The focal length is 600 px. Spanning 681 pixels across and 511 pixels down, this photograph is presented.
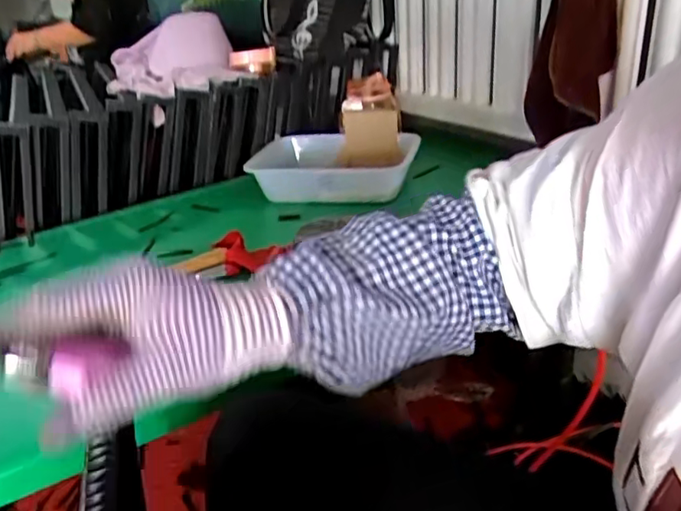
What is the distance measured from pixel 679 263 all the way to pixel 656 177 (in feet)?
0.15

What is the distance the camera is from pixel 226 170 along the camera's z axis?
1418 mm

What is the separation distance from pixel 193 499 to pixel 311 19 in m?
0.93

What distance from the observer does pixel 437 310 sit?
0.38m

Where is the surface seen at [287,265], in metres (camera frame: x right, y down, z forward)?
(-0.032, 0.006, 0.361)

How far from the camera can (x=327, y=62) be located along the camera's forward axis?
1194 mm

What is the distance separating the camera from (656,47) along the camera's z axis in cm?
82.2

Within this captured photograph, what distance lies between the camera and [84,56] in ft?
6.34

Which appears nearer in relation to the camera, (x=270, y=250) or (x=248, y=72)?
(x=270, y=250)

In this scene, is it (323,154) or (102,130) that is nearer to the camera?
(102,130)

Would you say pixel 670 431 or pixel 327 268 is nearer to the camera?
pixel 670 431

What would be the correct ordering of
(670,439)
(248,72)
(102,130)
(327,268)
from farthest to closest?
(248,72) → (102,130) → (327,268) → (670,439)

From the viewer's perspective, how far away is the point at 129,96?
109.9 cm

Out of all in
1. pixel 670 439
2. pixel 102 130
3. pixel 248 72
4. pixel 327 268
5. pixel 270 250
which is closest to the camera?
pixel 670 439

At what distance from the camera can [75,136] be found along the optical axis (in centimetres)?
99.8

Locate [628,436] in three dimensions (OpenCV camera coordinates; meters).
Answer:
(0.162, 0.101, 0.334)

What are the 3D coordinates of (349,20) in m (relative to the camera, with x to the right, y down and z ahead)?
(0.017, -0.459, 1.162)

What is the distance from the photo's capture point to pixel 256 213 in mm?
992

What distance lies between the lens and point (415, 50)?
1.28 meters

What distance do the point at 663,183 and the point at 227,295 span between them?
235mm

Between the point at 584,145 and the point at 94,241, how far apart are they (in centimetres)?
77.8

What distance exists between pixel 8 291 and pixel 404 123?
73.2cm
